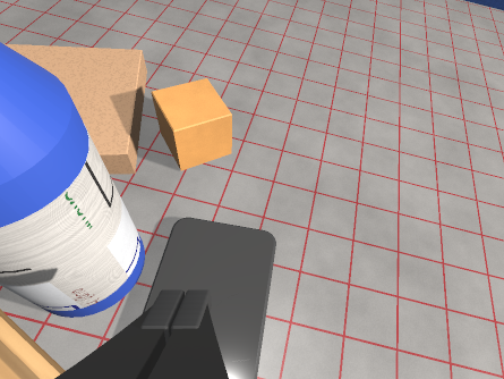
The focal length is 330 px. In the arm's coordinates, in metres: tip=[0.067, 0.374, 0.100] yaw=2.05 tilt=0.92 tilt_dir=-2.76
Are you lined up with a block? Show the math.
Block: pixel (194, 123)
Where the gripper would land if lowered straight down: (203, 344)
Gap right in the image ≈ -0.020 m
Gap up in the image ≈ 0.137 m
Image right, in the arm's axes = (cos(yaw), sin(yaw)) = (cos(2.05), sin(2.05)) = (-0.461, 0.887)
Image up, in the arm's axes = (-sin(yaw), cos(yaw)) = (-0.887, -0.461)
Move = gap right · image right + gap up · image up = -0.020 · (-0.461, 0.887) + 0.137 · (-0.887, -0.461) = (-0.112, -0.081) m
Goal = tip + move = (0.067, 0.374) + (-0.112, -0.081) = (-0.045, 0.293) m
Length of the move = √((-0.112)² + (-0.081)²) = 0.138 m
Lined up (within 0.02 m)? 0.138 ≥ 0.02, so no
